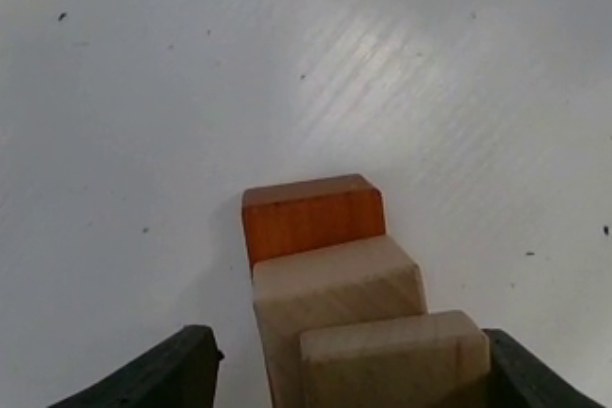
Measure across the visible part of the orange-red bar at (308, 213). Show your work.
Physical size ≈ 2.9 cm
Endpoints: (244, 229), (380, 196)
Apparent size = √((380 − 244)² + (229 − 196)²) = 140 px
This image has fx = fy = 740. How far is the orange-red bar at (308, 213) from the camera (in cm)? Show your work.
Depth = focal length × physical size / apparent size = 740 × 2.9 / 140 = 15.3 cm
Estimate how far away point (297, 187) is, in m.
0.171
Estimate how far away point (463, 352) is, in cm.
12.0
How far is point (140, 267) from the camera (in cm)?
18.0
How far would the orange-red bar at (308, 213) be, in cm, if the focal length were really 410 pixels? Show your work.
Depth = focal length × physical size / apparent size = 410 × 2.9 / 140 = 8.5 cm
